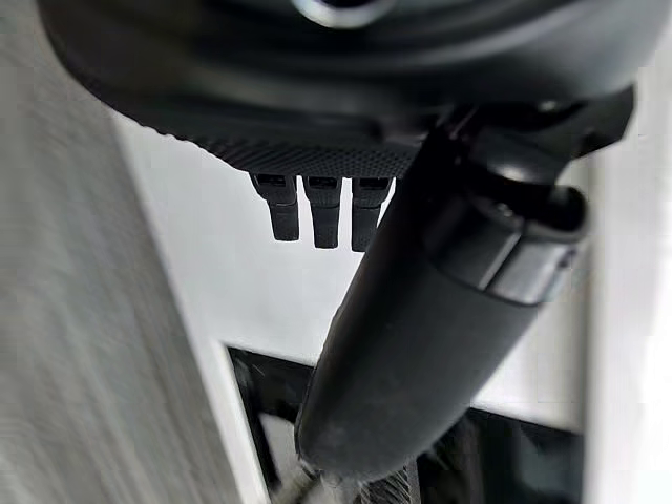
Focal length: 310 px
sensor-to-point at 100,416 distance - 56.4 centimeters
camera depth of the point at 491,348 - 4.6 centimeters
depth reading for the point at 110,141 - 57.1 centimeters
